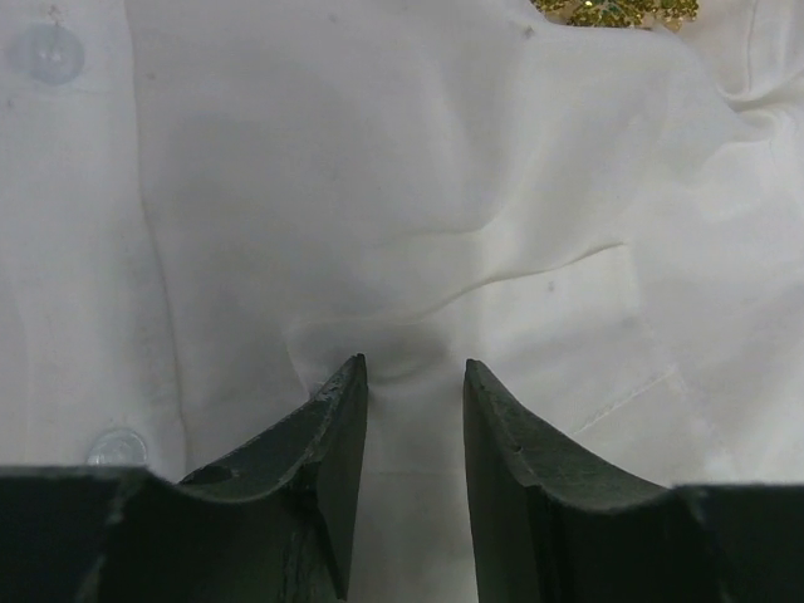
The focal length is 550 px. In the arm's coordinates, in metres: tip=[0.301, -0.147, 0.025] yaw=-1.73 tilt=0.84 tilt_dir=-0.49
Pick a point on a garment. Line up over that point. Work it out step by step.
Garment: pixel (220, 194)
Going straight down, the gripper lands at: (408, 365)
Gap right in the picture ≈ -0.050 m
Gap up in the picture ≈ 0.046 m
Picture right, in the arm's axes = (cos(yaw), sin(yaw)) = (cos(-1.73), sin(-1.73)) = (-0.159, -0.987)
Picture up, in the arm's axes = (-sin(yaw), cos(yaw)) = (0.987, -0.159)
Move = gap right × picture right + gap up × picture up = -0.050 × (-0.159, -0.987) + 0.046 × (0.987, -0.159) = (0.053, 0.042) m
New position = tip + move = (0.301, -0.147) + (0.053, 0.042) = (0.354, -0.105) m
Length of the move = √(0.053² + 0.042²) = 0.068 m
Lined up before the move (within 0.02 m)? 0.068 ≥ 0.02, so no
